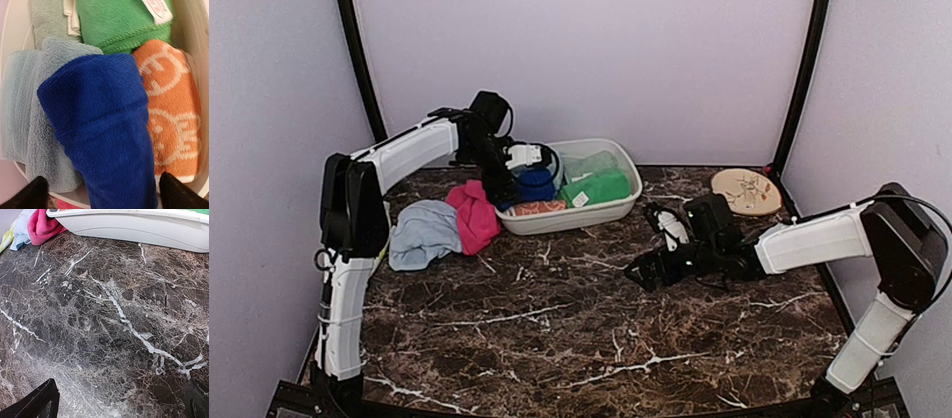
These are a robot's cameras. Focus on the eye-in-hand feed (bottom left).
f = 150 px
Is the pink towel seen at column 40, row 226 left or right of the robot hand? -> left
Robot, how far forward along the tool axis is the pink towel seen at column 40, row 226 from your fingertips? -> 24.9 cm
